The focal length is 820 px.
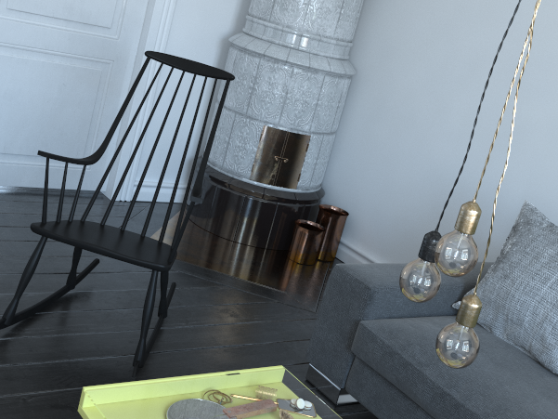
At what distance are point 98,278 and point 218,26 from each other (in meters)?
1.77

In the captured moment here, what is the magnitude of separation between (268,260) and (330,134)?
0.79 meters

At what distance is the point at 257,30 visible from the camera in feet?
14.2

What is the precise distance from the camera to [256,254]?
4.39 m

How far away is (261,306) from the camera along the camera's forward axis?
147 inches

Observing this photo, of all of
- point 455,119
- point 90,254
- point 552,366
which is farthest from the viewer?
point 455,119

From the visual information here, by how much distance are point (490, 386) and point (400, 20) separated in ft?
7.75

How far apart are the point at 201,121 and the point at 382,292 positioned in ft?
7.25

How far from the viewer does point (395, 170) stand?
4.38m

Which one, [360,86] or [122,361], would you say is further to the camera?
[360,86]

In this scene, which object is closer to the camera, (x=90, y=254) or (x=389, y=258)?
(x=90, y=254)

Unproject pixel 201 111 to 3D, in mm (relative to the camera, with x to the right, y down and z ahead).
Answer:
(-452, -574, 4776)

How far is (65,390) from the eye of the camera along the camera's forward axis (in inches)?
104

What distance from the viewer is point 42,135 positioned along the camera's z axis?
14.1ft

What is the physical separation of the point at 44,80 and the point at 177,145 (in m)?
0.89

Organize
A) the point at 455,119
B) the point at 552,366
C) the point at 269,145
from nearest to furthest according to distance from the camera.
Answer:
the point at 552,366, the point at 455,119, the point at 269,145

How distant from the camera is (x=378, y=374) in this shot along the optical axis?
2.85 metres

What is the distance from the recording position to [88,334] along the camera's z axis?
3044 millimetres

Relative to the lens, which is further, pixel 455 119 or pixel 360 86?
pixel 360 86

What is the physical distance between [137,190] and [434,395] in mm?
1408

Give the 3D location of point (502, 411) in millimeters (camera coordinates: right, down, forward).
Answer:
(675, 606, 2503)

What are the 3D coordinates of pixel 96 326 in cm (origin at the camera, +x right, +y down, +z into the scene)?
(-69, 44, 312)

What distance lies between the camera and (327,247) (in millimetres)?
4542
